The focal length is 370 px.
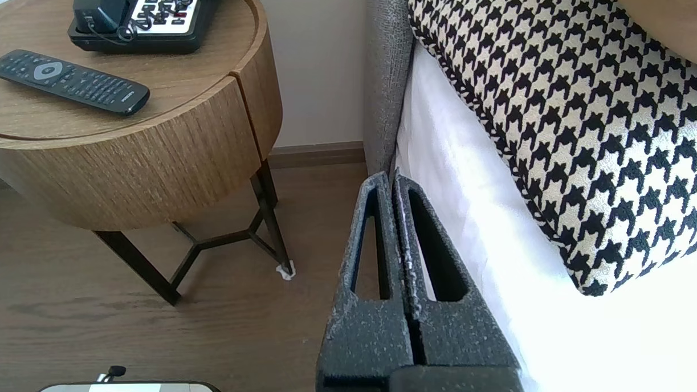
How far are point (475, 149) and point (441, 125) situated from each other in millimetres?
56

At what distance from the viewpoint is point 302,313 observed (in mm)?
833

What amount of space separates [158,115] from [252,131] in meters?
0.121

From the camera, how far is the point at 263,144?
1.610 feet

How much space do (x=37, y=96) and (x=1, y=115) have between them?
0.118ft

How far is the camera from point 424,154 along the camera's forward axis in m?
0.379

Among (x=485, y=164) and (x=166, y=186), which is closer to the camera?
(x=485, y=164)

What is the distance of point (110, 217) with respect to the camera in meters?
0.400

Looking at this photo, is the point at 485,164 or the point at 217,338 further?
the point at 217,338

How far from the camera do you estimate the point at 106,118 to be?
36.4 cm

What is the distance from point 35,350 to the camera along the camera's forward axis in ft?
2.592

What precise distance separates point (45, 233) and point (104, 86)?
0.858 metres

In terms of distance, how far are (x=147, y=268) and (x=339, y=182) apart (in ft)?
1.776

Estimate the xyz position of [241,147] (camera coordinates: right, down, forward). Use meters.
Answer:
(-0.132, -0.059, 0.453)

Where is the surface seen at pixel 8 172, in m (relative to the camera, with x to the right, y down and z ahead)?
(-0.311, -0.021, 0.333)

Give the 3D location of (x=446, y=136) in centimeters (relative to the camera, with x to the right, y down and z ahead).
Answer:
(8.4, -5.1, 31.1)

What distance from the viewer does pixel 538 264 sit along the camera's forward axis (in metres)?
0.218

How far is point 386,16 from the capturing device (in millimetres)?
420

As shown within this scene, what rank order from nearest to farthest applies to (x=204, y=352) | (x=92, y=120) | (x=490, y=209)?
(x=490, y=209)
(x=92, y=120)
(x=204, y=352)

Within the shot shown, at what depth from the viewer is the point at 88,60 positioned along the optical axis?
41.5 centimetres

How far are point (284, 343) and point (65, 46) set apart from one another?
2.126 feet

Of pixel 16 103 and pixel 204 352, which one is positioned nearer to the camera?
pixel 16 103

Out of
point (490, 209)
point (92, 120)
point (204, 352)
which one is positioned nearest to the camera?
point (490, 209)
